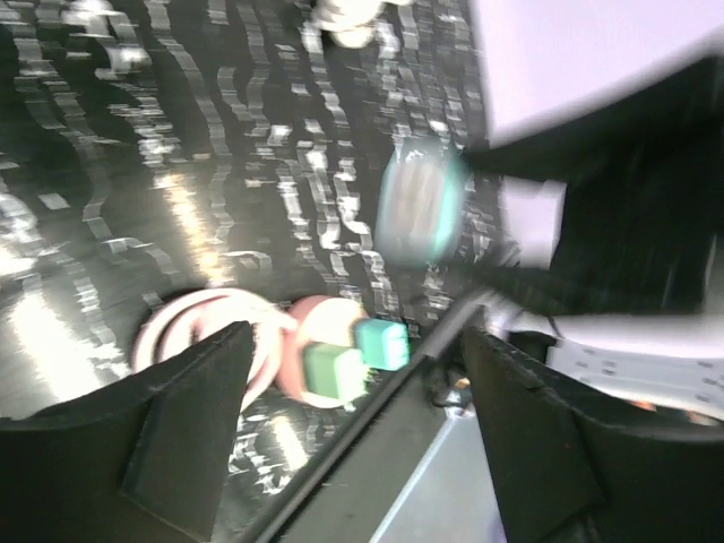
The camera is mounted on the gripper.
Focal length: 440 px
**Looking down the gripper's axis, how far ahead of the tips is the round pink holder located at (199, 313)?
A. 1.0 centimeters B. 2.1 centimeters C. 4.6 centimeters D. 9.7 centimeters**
D.

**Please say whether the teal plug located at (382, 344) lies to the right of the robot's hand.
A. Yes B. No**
A.

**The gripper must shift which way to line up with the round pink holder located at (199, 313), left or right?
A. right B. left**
B.

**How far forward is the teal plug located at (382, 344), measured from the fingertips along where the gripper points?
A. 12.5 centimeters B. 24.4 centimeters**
A.

